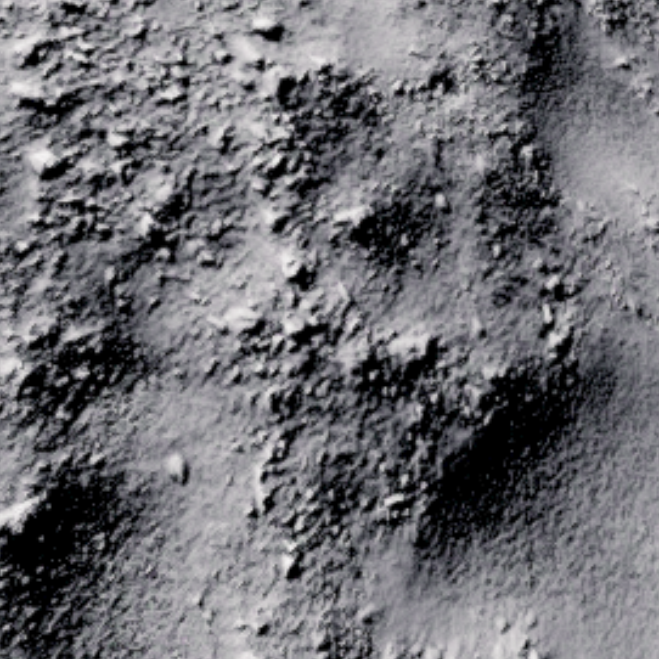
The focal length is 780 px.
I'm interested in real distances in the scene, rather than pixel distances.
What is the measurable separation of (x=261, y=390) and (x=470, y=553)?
728 mm

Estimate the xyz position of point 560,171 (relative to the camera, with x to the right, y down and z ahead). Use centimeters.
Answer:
(82, -58, 304)

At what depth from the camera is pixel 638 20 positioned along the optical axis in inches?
150

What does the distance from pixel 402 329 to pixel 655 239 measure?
1.41 meters

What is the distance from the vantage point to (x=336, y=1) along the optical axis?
8.77 ft

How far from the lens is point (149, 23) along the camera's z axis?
218cm

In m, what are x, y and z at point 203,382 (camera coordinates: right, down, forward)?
(-0.32, 0.13, 1.88)

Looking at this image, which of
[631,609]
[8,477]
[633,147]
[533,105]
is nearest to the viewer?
[8,477]

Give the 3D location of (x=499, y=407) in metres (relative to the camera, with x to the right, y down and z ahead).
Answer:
(0.48, 0.23, 2.43)

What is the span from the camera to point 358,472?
6.73 feet

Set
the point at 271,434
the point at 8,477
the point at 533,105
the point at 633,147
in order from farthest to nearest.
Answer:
the point at 633,147, the point at 533,105, the point at 271,434, the point at 8,477

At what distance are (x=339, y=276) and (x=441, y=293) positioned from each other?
375 millimetres

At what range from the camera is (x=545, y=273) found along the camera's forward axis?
2.78 m

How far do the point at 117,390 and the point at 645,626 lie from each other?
5.61ft

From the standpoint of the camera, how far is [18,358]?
5.36 ft

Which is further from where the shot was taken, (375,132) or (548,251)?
(548,251)

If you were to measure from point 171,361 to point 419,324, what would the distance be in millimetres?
822

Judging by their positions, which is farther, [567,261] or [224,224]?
[567,261]

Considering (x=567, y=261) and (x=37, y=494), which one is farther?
(x=567, y=261)

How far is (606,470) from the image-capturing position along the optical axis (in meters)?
2.59

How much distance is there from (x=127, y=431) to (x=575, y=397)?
4.99 feet

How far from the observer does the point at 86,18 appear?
205 cm

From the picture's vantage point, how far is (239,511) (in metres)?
1.82
